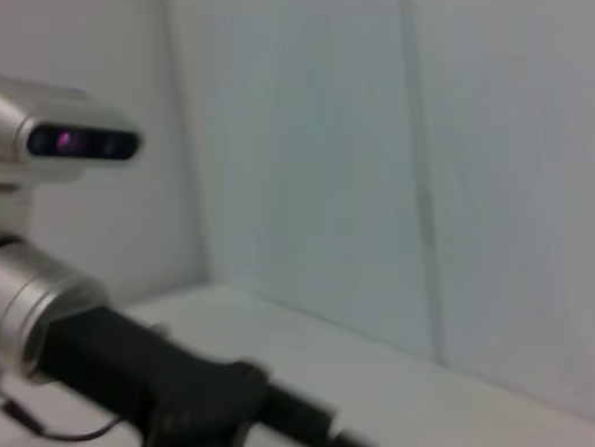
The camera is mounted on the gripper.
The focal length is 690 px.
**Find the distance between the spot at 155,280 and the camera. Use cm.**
about 87.7 centimetres

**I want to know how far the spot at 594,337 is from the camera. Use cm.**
about 51.8 centimetres

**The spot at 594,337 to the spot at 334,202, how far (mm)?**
about 277 millimetres

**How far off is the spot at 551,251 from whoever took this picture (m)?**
about 0.530 metres

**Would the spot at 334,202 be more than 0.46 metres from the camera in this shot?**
yes

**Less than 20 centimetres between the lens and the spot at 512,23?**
no

